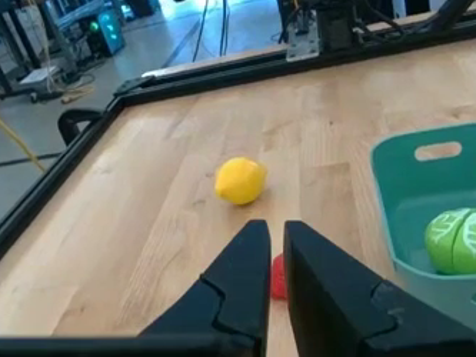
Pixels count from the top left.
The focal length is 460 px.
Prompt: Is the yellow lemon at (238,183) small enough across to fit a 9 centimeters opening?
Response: yes

